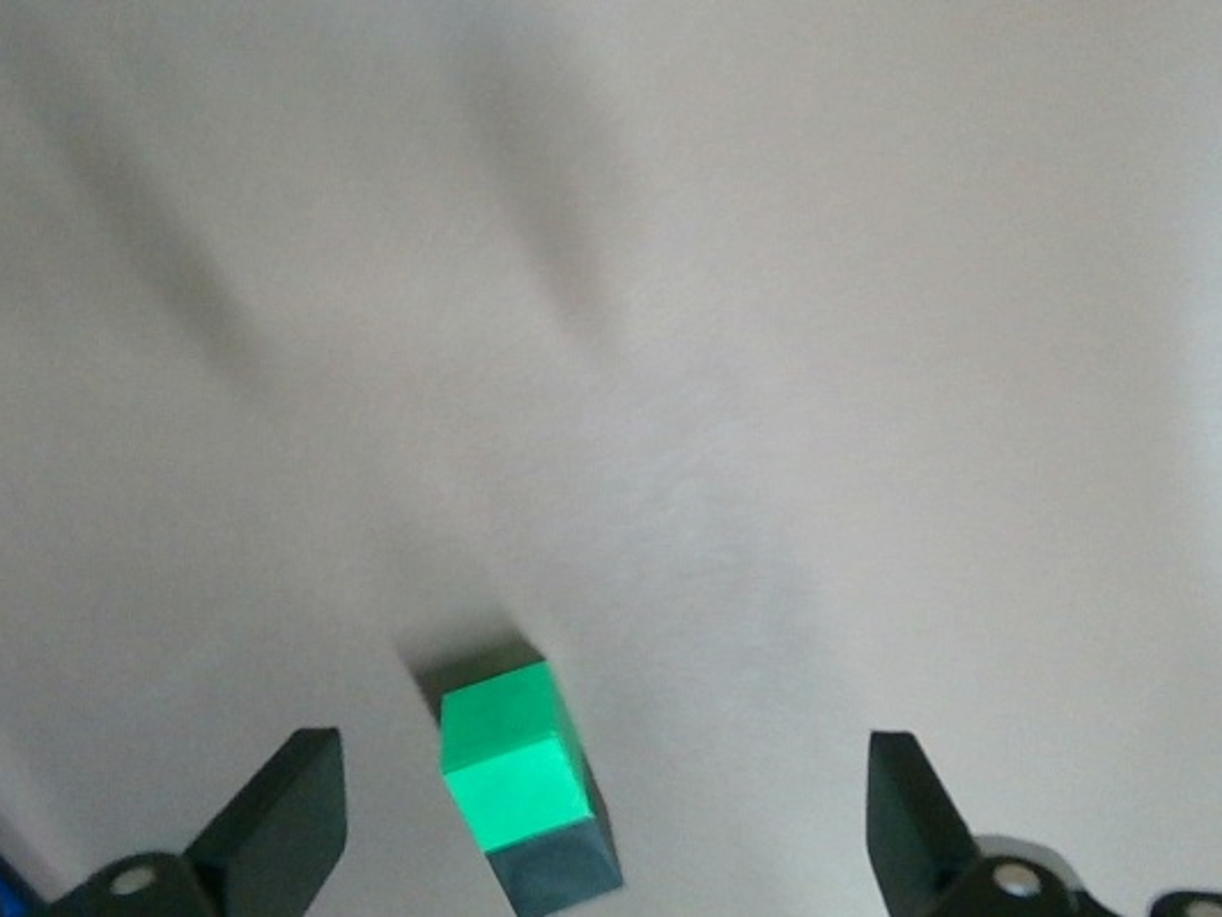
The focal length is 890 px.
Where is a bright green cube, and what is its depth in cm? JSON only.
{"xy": [511, 750], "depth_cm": 23.2}
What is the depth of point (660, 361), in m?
0.24
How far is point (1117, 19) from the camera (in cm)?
22.3
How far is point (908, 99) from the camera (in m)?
0.22
